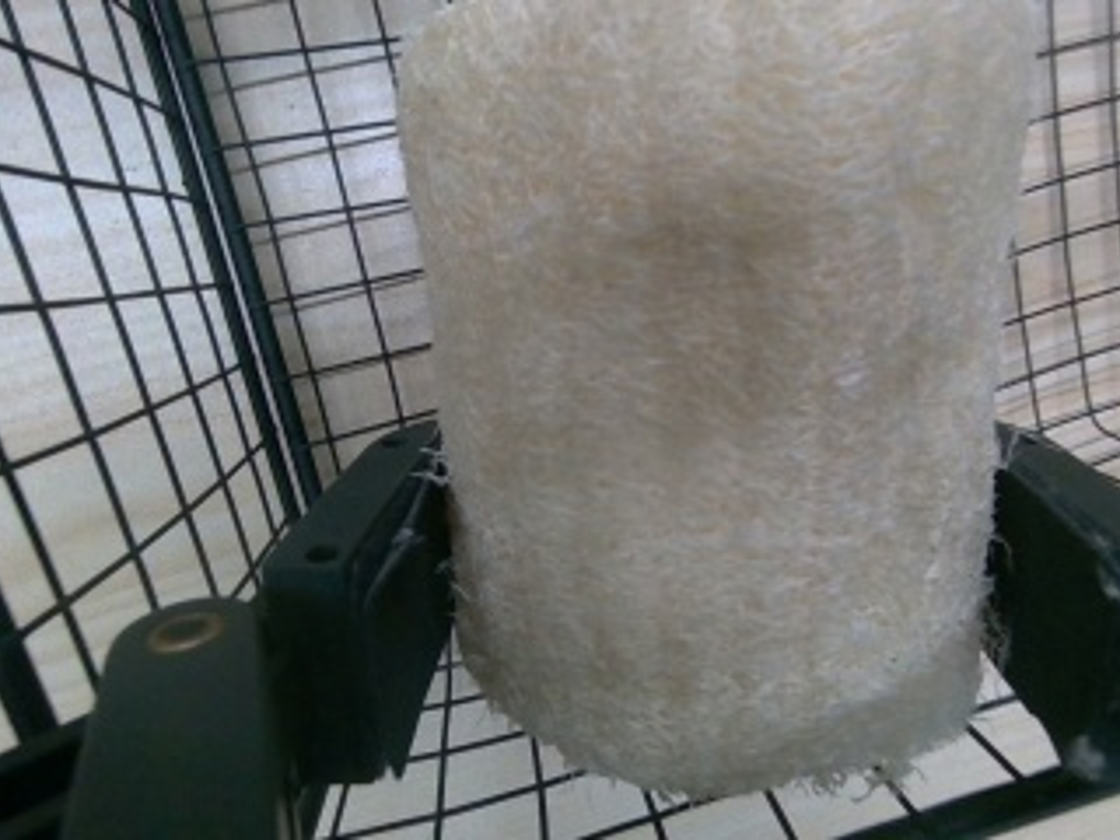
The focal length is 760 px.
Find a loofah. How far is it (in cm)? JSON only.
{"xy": [712, 383], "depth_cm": 6.2}
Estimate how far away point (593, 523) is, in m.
0.068
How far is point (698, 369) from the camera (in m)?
0.062
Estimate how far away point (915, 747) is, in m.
0.078
